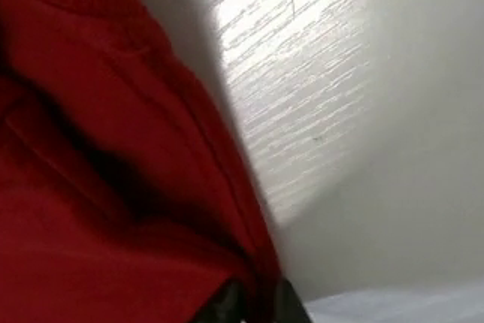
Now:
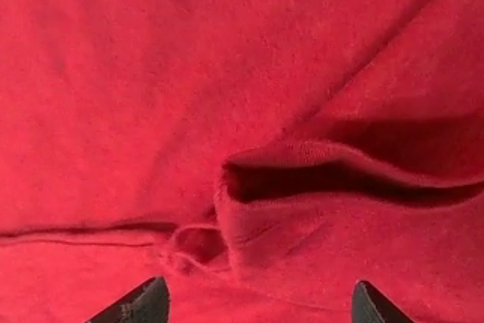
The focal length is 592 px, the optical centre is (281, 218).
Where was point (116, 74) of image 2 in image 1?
out of view
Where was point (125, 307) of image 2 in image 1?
on the gripper
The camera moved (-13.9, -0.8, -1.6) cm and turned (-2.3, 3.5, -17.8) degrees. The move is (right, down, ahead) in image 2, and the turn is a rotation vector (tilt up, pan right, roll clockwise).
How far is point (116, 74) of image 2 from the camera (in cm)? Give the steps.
Match in image 1: out of view, so can't triangulate
Depth ≈ 22.1 cm
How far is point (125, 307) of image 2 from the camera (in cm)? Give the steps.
Match in image 1: it moves with the camera, so can't triangulate
Depth ≈ 12.4 cm
